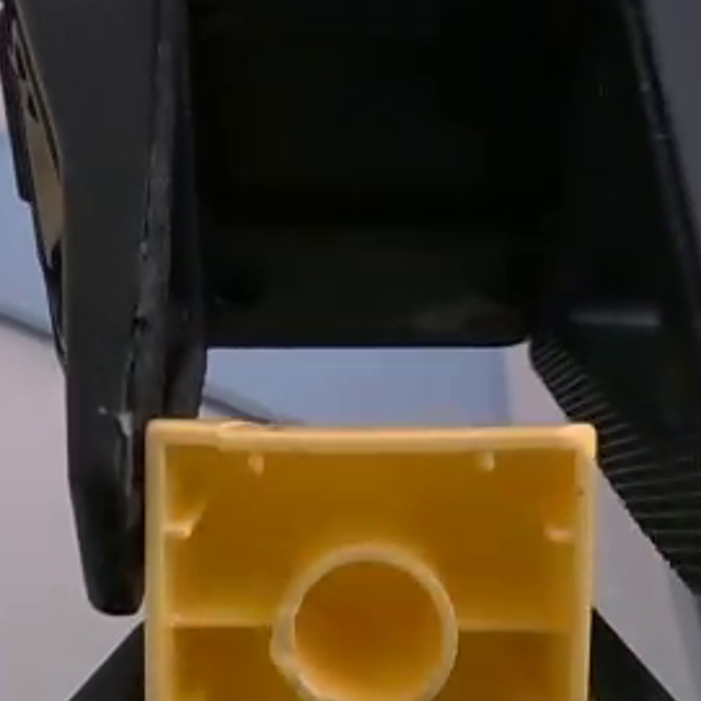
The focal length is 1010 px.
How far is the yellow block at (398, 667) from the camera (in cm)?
7.4
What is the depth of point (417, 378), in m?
0.668
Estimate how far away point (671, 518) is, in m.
0.089
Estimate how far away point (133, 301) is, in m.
0.078
